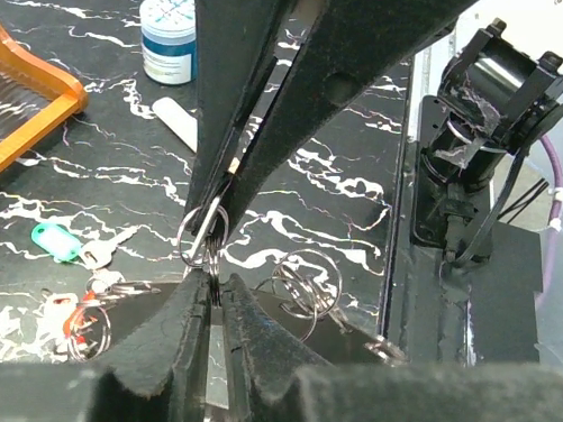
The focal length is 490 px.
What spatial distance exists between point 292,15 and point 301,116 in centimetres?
2.2

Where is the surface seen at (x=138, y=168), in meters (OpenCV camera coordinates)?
(-0.134, -0.039, 0.444)

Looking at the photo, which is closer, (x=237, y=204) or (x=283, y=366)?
(x=283, y=366)

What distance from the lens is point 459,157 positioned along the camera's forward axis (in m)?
0.453

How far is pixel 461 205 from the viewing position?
0.460 m

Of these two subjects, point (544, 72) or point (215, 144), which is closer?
point (215, 144)

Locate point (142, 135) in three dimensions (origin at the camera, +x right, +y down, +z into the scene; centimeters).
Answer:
(-13.8, -7.5, 47.0)

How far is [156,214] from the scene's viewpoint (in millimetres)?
418

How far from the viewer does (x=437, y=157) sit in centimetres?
46.8

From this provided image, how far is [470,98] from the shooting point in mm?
402

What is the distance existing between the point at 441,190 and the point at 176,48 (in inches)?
11.48

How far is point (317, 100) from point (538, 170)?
0.485 m

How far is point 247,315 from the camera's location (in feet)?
0.338

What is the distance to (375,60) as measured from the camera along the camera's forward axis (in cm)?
9.8

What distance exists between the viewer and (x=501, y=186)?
506 millimetres

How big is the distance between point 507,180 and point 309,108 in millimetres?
403

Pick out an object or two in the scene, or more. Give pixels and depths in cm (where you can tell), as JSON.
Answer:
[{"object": "small silvery wire keyring", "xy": [205, 235]}, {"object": "blue-white lid", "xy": [168, 9], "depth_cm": 48.1}, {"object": "white strip", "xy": [176, 122], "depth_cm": 47.3}]

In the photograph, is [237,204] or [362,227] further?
[362,227]
